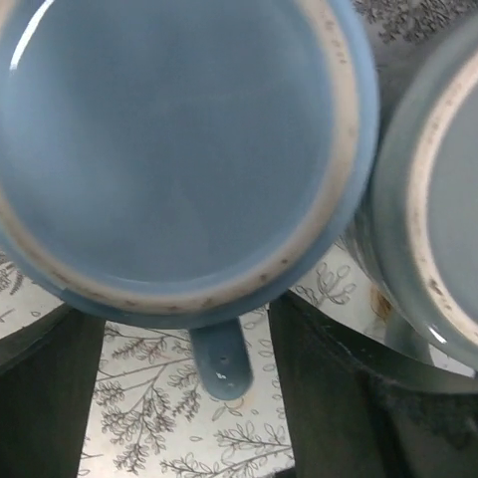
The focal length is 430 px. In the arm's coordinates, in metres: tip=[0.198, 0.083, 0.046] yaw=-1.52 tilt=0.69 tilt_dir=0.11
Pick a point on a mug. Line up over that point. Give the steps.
Mug: pixel (164, 121)
Spot straight below the gripper: (185, 296)
Gap right in the image: about -0.002 m
Gap up in the image: about 0.055 m
Image right, in the arm's axes = (cos(yaw), sin(yaw)) = (cos(-1.52), sin(-1.52)) = (0.051, -0.999)
Image up, in the arm's axes = (-sin(yaw), cos(yaw)) = (0.999, 0.051)
Move = gap right * image right + gap up * image up = -0.002 * (0.051, -0.999) + 0.055 * (0.999, 0.051) = (0.055, 0.005) m
Target = tip + move = (0.198, 0.083) + (0.055, 0.005) = (0.253, 0.088) m
Length of the move = sqrt(0.055^2 + 0.005^2) = 0.055 m
Lined up to begin with (within 0.02 m)? 0.055 >= 0.02, so no
